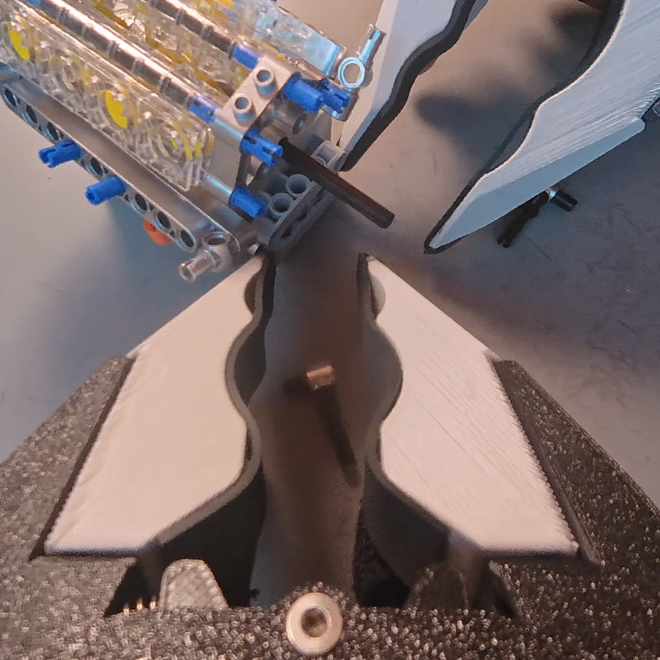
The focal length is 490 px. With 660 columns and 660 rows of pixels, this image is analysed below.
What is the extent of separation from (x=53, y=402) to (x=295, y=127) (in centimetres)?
11.1

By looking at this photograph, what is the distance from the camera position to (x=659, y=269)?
0.559 feet

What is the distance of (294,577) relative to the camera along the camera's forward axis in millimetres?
141

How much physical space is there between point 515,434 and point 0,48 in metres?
0.151

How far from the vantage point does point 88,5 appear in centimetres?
11.8

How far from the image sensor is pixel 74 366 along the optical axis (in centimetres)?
15.5

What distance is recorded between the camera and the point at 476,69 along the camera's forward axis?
0.192 m

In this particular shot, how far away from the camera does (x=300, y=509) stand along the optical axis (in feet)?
0.478

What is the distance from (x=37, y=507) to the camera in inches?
2.67

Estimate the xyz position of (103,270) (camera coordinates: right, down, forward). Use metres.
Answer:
(-0.078, -0.021, 0.164)

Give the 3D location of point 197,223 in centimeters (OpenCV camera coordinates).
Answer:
(-3.4, -2.7, 12.3)

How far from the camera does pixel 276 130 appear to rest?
0.123 m

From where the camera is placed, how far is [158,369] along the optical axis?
9.3cm

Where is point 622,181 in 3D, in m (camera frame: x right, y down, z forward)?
(0.107, -0.055, 0.180)
